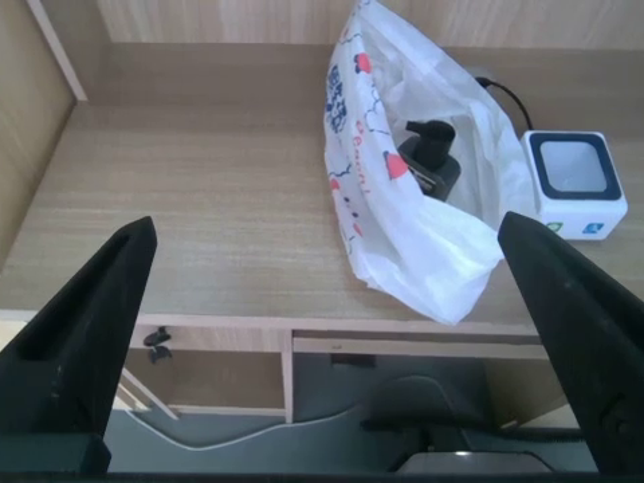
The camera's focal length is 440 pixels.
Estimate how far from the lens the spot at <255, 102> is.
roughly 61.8 centimetres

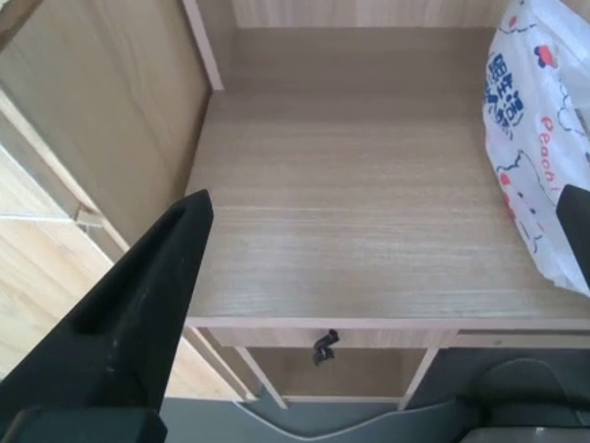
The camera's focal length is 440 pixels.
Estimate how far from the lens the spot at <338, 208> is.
roughly 49.6 centimetres

